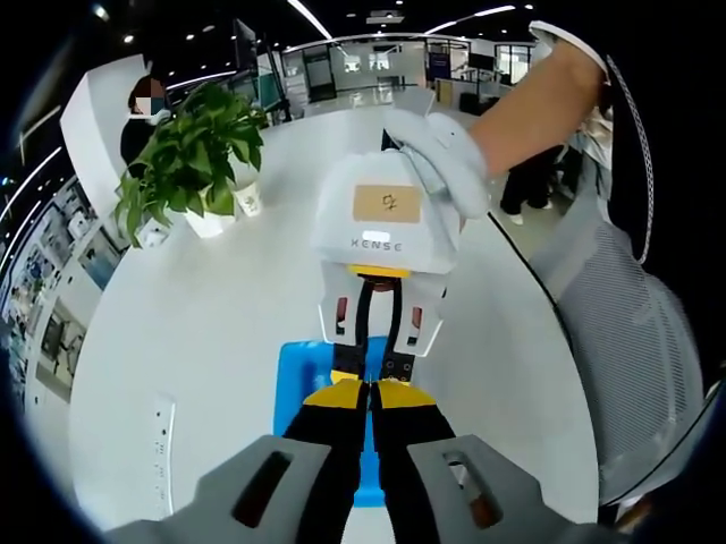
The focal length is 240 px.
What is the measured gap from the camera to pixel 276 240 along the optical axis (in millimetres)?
440

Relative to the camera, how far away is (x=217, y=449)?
0.194 m

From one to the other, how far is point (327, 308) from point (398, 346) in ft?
0.185

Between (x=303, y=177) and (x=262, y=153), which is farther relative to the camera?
(x=262, y=153)

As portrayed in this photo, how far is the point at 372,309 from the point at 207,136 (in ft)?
1.337

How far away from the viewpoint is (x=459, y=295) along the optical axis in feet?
1.031

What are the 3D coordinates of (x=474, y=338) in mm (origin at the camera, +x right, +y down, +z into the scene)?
(133, 80, 270)

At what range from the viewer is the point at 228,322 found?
12.76 inches

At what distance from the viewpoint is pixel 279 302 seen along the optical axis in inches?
13.42

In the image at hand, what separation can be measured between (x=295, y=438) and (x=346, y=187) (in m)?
0.095

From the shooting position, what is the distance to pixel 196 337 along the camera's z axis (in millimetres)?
310

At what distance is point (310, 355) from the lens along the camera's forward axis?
9.96 inches

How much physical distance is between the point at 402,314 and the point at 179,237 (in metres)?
0.682

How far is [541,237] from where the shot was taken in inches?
54.31

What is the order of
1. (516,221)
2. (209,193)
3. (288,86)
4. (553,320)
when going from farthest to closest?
1. (288,86)
2. (516,221)
3. (209,193)
4. (553,320)

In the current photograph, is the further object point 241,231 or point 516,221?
point 516,221

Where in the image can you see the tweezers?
(369, 390)

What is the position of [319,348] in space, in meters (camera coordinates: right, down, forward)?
(-0.050, 0.078, 0.239)
